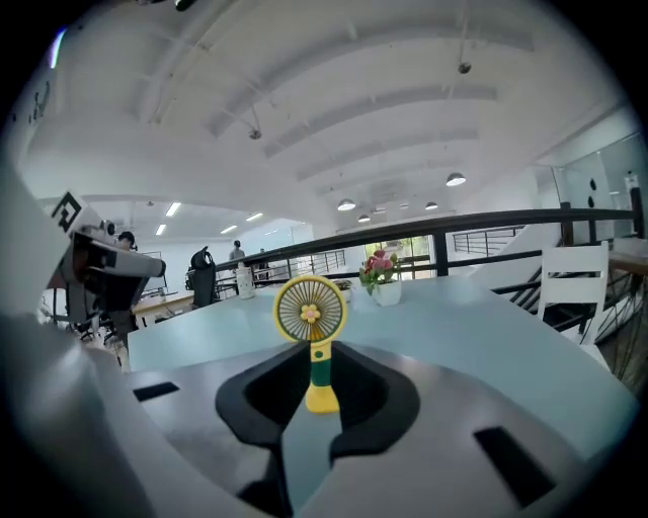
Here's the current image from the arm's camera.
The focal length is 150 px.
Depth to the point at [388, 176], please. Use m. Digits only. 4.503
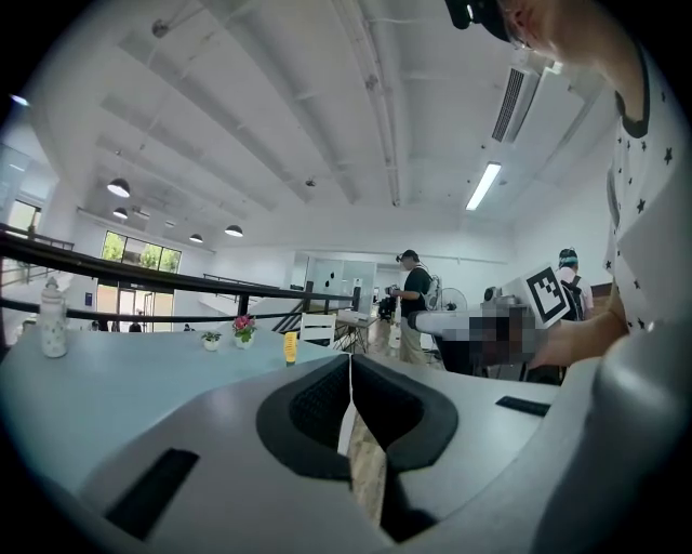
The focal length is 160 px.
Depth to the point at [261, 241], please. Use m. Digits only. 5.124
